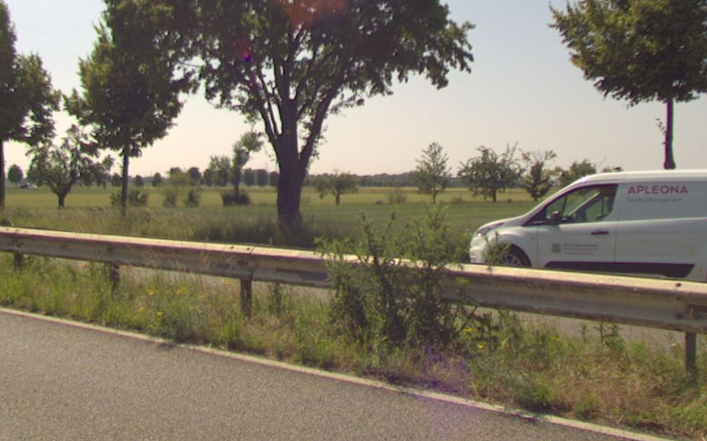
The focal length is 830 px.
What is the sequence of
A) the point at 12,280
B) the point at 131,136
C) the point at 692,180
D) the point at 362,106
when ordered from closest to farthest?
1. the point at 12,280
2. the point at 692,180
3. the point at 362,106
4. the point at 131,136

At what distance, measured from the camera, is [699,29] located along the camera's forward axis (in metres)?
19.4

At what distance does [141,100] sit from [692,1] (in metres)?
20.4

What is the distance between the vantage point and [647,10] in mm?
19304

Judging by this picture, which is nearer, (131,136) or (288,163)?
(288,163)

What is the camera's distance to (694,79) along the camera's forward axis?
1990 centimetres

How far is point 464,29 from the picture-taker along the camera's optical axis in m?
28.8

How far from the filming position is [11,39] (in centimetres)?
3814

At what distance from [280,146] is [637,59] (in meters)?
10.4

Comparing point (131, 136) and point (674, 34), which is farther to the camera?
point (131, 136)

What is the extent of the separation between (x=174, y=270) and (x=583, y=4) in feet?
48.6

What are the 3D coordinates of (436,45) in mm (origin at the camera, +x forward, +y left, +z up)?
(27317, -2674, 5588)

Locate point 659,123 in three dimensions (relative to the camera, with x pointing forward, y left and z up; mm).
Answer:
(20696, -7290, 2289)

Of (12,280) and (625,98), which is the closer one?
(12,280)

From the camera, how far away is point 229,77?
27278mm

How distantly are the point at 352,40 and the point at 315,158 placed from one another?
20.1ft

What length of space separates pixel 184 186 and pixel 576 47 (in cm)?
5148

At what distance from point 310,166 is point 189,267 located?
56.4 ft

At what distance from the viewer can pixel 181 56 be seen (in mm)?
25237

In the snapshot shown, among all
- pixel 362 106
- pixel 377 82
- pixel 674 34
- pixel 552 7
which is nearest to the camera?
pixel 674 34

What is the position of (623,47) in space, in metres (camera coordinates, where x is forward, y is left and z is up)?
(19.43, -6.13, 3.85)

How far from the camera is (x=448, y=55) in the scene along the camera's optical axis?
28.7 m

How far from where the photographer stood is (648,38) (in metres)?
19.9
